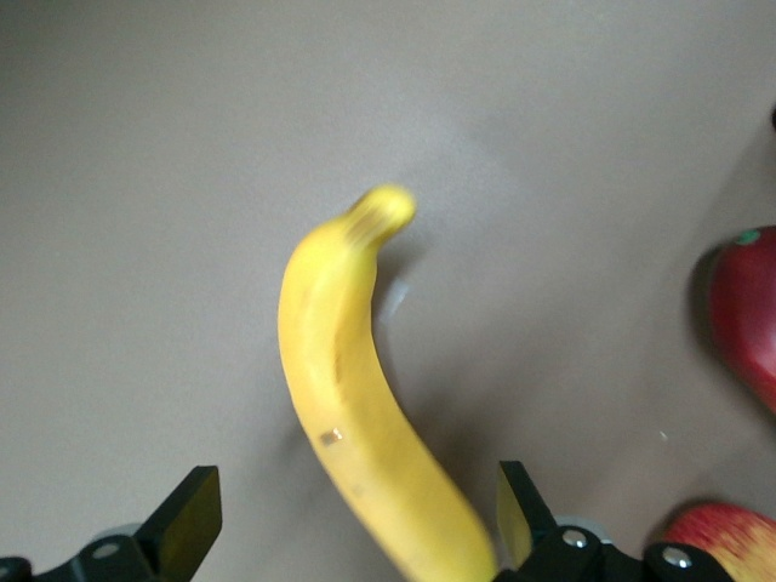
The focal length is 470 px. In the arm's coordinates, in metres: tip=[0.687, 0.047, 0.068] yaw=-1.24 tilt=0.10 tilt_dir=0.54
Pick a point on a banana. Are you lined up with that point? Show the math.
Banana: at (397, 490)
Where the gripper would land: (367, 451)
Gap right in the picture: about 0.012 m
Gap up in the picture: about -0.017 m
Picture right, in the arm's axes = (cos(yaw), sin(yaw)) = (cos(-1.24), sin(-1.24)) = (0.325, -0.946)
Picture up, in the arm's axes = (-sin(yaw), cos(yaw)) = (0.946, 0.325)
Move = gap right * picture right + gap up * picture up = 0.012 * (0.325, -0.946) + (-0.017) * (0.946, 0.325) = (-0.012, -0.017) m
New position = tip + move = (0.687, 0.047) + (-0.012, -0.017) = (0.675, 0.030) m
Distance to move = sqrt((-0.012)^2 + (-0.017)^2) = 0.021 m
Lined up (within 0.02 m)? 0.021 >= 0.02, so no
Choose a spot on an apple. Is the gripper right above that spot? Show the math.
Apple: at (740, 536)
Where the gripper would land: (367, 451)
Gap right in the picture: about 0.161 m
Gap up in the picture: about -0.046 m
Picture right, in the arm's axes = (cos(yaw), sin(yaw)) = (cos(-1.24), sin(-1.24)) = (0.325, -0.946)
Picture up, in the arm's axes = (-sin(yaw), cos(yaw)) = (0.946, 0.325)
Move = gap right * picture right + gap up * picture up = 0.161 * (0.325, -0.946) + (-0.046) * (0.946, 0.325) = (0.009, -0.167) m
New position = tip + move = (0.687, 0.047) + (0.009, -0.167) = (0.696, -0.120) m
Distance to move = sqrt(0.009^2 + (-0.167)^2) = 0.167 m
Lined up (within 0.02 m)? 0.167 >= 0.02, so no
